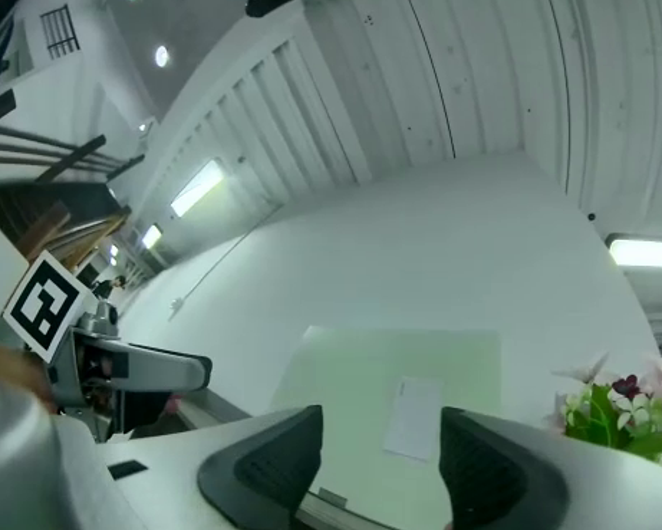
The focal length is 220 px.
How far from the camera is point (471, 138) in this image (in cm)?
109.6

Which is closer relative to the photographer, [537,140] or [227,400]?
[227,400]

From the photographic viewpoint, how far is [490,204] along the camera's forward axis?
2.062ft

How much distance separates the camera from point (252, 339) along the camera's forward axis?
0.658m

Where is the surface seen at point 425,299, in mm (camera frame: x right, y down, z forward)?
(212, 76, 451)

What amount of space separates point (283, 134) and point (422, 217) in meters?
1.480

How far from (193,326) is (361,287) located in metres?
0.881

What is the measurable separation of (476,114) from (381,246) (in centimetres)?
112.1

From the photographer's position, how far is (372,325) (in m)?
0.467

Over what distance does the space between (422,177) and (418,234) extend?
636 millimetres

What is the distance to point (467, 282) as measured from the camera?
427 millimetres

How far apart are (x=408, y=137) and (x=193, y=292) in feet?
5.754

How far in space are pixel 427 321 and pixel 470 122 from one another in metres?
1.345

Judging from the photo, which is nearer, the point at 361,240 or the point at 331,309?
the point at 331,309

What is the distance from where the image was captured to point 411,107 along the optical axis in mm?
1165

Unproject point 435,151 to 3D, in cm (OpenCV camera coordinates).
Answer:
(65.6, -78.0, 127.0)

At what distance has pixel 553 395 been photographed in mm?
171

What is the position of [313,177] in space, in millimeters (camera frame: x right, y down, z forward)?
(-160, -737, 1832)

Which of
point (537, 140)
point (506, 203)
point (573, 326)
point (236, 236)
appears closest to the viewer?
point (573, 326)

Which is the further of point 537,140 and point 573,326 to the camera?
point 537,140

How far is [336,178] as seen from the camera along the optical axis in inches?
68.98

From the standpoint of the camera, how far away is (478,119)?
1012mm

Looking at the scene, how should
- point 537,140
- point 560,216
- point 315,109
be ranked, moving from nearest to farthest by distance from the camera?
point 560,216 < point 537,140 < point 315,109
